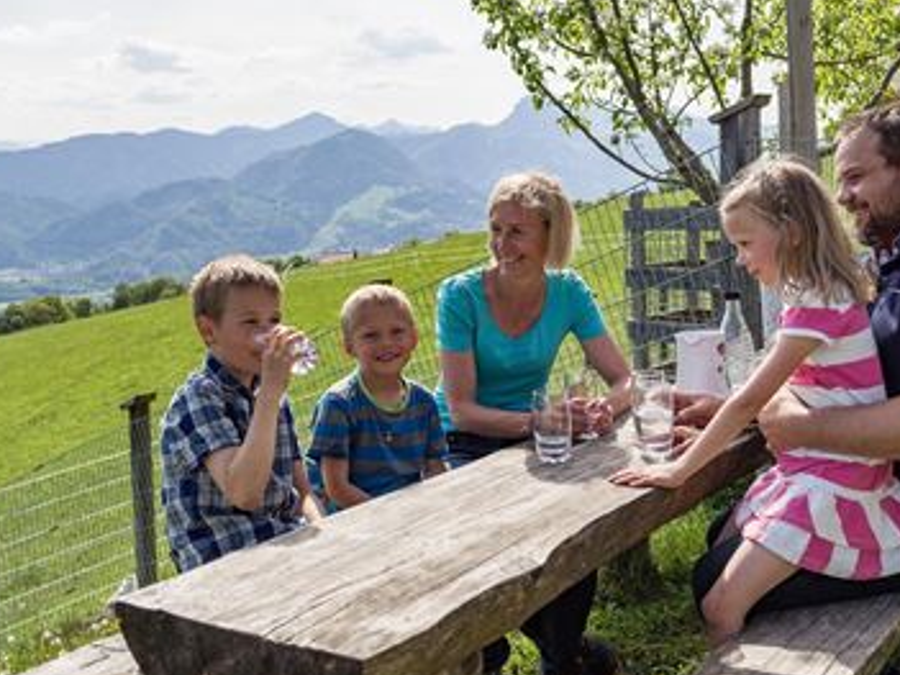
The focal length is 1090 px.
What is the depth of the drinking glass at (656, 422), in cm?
347.1
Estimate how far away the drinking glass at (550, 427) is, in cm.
348.4
